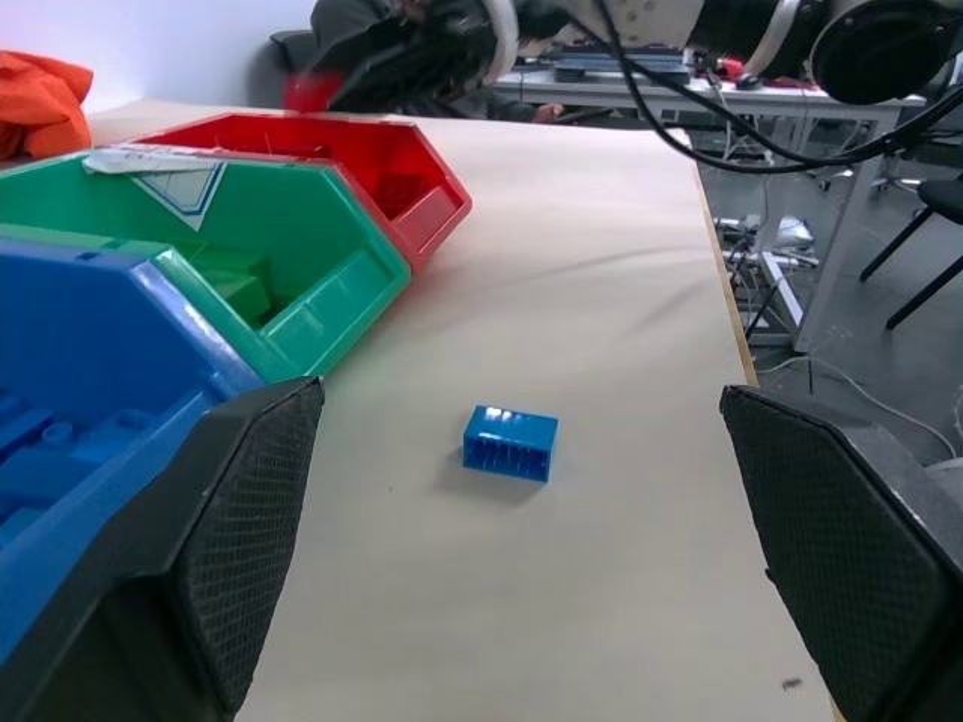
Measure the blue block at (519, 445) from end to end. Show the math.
Physical span: about 3.2 cm
Endpoints: (463, 435), (552, 451)
Apparent span = sqrt((552 - 463)^2 + (451 - 435)^2) = 90 px
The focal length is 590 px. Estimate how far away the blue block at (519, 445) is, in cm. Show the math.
Distance from the camera = focal length * physical span / apparent span = 590 * 3.2 / 90 = 21.0 cm
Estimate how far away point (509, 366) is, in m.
0.275
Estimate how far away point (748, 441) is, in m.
0.094
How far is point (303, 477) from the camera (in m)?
0.091
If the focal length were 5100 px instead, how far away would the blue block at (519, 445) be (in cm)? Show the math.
Distance from the camera = focal length * physical span / apparent span = 5100 * 3.2 / 90 = 181.3 cm
